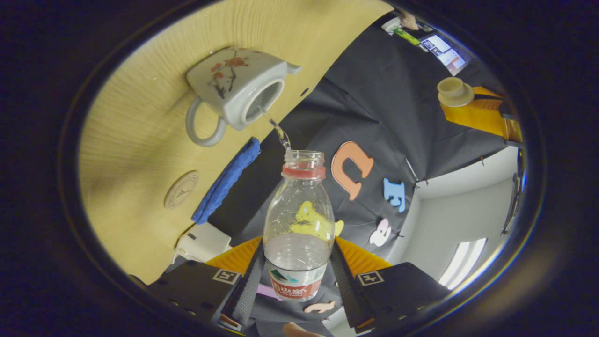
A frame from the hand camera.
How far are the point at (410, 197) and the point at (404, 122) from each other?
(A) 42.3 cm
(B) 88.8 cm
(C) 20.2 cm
B
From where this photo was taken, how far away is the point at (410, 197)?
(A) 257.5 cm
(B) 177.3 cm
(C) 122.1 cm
C
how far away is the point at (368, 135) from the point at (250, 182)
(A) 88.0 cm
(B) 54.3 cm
A
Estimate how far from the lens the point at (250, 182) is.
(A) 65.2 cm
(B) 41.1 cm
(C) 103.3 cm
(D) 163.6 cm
A
